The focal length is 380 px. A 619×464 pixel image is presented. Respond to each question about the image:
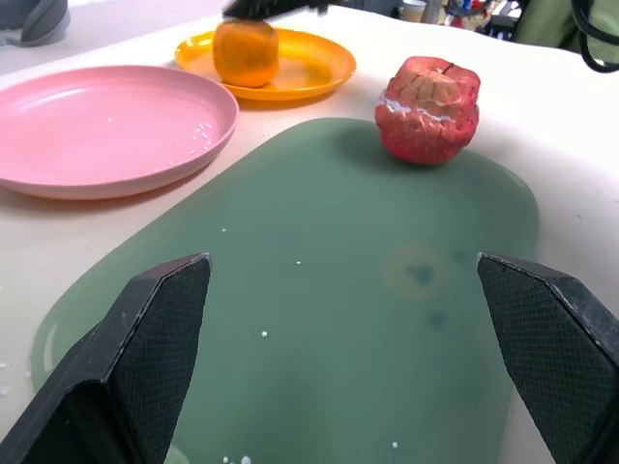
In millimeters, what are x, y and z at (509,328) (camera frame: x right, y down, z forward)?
(46, 22, 87)

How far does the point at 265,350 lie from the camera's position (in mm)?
174

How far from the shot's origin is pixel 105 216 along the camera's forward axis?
0.24m

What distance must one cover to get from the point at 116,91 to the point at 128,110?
0.04 m

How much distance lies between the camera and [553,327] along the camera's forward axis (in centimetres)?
7.1

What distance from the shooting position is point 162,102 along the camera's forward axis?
348mm

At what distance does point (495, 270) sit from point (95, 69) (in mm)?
382

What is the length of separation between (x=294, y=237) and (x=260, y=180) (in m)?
0.06

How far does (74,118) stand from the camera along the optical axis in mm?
318

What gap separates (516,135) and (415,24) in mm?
385

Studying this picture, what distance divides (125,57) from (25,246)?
318 millimetres

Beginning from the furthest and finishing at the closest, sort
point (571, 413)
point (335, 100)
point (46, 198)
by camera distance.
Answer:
point (335, 100)
point (46, 198)
point (571, 413)

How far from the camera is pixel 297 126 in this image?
1.107ft

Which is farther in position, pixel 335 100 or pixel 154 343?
pixel 335 100

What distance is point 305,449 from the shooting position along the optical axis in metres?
0.14

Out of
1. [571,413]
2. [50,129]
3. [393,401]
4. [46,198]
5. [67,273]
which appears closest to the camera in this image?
[571,413]

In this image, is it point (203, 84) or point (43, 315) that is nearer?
point (43, 315)

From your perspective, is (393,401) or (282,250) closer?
(393,401)

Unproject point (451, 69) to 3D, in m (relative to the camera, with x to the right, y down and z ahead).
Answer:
(0.104, -0.122, 0.280)

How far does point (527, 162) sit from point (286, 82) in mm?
247

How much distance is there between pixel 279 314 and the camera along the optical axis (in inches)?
7.47

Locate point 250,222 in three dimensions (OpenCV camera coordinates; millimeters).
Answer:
(-38, -7, 241)

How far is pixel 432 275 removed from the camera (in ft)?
0.71
